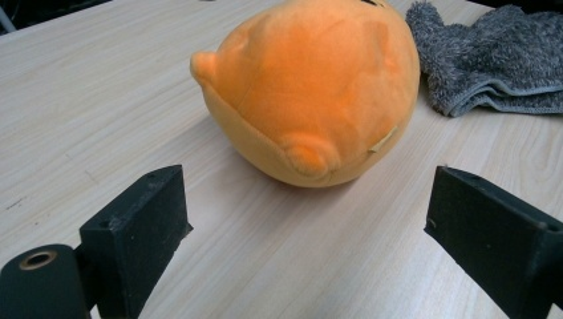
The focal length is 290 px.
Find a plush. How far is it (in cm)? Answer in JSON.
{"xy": [312, 93], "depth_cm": 13.9}
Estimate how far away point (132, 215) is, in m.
0.066
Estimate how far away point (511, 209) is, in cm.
6.7
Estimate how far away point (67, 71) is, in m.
0.295
